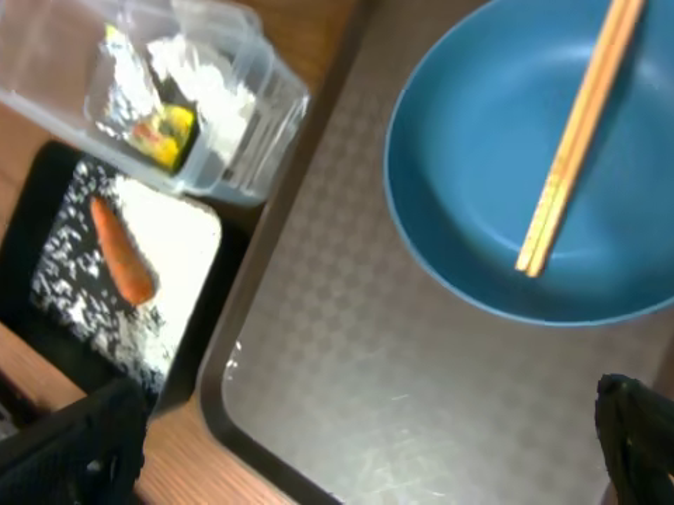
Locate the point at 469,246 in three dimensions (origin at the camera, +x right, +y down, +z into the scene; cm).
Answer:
(8.8, -0.4, 29.8)

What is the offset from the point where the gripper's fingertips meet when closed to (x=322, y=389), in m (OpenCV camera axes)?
(-0.015, 0.067, 0.244)

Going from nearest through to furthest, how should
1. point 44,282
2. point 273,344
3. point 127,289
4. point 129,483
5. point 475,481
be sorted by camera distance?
1. point 129,483
2. point 475,481
3. point 273,344
4. point 127,289
5. point 44,282

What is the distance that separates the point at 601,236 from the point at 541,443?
0.430 feet

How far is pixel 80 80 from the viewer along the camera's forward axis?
527mm

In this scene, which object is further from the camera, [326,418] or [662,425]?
[326,418]

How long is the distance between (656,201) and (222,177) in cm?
28.0

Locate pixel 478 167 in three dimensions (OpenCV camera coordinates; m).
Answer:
(0.097, -0.058, 0.308)

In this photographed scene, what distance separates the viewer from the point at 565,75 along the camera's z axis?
28.6 centimetres

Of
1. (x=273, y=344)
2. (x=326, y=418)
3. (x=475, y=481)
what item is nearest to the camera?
(x=475, y=481)

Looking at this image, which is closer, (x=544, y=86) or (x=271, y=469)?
(x=544, y=86)

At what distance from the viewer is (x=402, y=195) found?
29.1cm

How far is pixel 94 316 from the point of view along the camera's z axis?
459mm

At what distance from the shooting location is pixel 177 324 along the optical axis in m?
0.409

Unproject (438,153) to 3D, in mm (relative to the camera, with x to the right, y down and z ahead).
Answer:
(71, -68, 312)

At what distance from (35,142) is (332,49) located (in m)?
0.390

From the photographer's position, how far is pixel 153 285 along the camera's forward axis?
16.73 inches

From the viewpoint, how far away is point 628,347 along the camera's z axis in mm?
256

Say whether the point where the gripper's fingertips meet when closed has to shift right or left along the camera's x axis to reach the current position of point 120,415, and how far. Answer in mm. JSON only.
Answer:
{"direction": "left", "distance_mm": 46}

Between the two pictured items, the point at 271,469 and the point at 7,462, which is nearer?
the point at 7,462

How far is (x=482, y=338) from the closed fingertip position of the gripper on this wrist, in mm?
219

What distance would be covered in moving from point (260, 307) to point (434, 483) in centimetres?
18.3

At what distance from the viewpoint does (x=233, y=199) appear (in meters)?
0.358

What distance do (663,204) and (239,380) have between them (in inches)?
12.66

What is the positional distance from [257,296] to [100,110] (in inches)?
11.66

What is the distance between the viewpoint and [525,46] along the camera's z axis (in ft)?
0.944

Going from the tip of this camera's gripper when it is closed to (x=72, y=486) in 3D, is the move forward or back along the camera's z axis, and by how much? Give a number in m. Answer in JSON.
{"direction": "back", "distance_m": 0.018}
